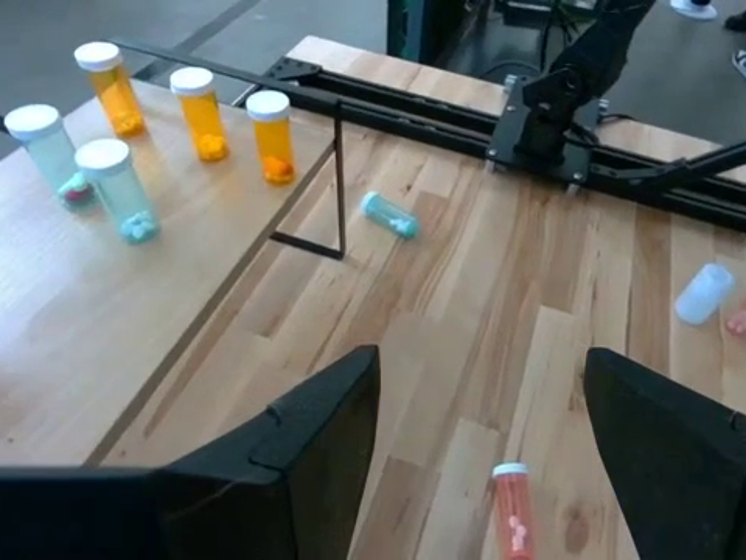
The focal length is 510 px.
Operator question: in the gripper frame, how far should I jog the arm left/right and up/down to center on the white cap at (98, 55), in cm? It's 24.5 centimetres left and 8.6 centimetres up in the gripper's frame.
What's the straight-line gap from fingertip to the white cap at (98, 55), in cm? Distance is 37.4 centimetres.
